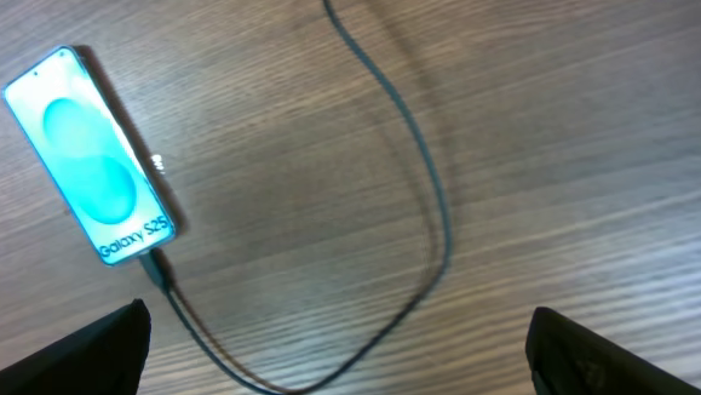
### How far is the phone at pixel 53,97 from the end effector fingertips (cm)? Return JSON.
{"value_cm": 27.7}

